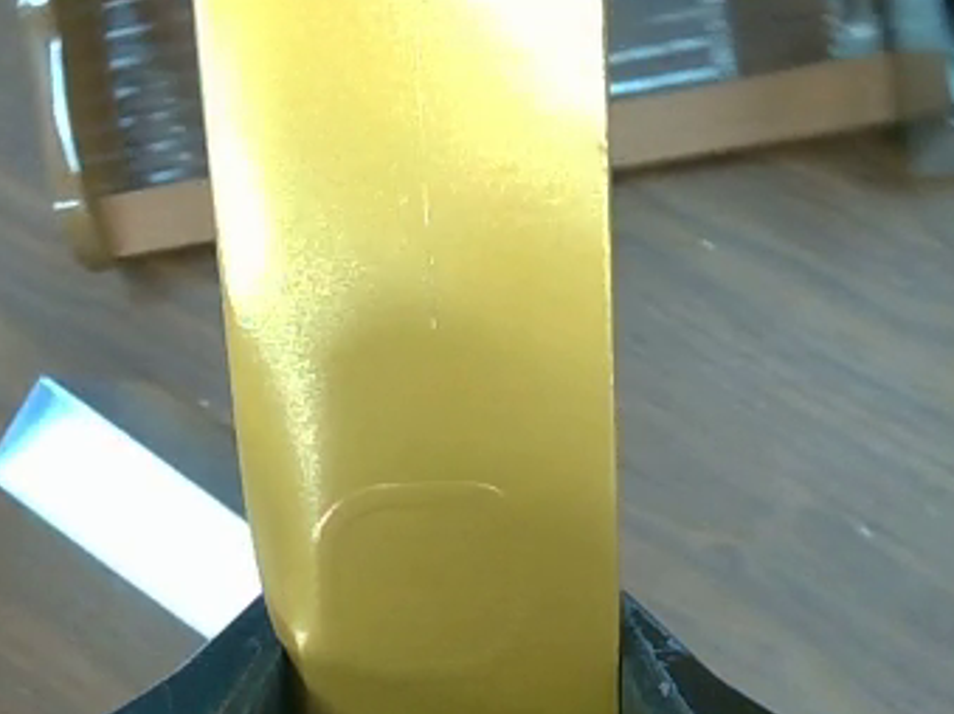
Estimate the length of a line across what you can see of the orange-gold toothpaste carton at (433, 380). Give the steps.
Physical span: about 3.9 cm
Edge pixels: (232, 386), (615, 375)
Span in the image = sqrt((615 - 232)^2 + (386 - 375)^2) = 383 px
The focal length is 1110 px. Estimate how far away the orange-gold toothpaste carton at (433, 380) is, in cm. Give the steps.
Depth = focal length * physical span / span in the image = 1110 * 3.9 / 383 = 11.3 cm
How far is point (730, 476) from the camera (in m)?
0.361
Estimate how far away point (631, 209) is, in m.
0.360
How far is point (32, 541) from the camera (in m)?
0.388
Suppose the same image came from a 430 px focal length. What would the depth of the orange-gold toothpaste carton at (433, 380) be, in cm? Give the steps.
Depth = focal length * physical span / span in the image = 430 * 3.9 / 383 = 4.4 cm
